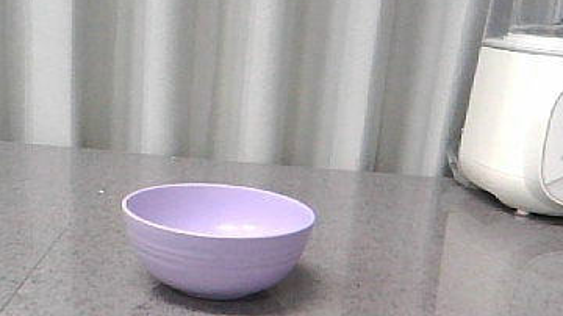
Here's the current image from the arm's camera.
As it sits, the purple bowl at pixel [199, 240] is 0.059 m tall.
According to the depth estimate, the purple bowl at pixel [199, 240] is 0.476 m from the camera.
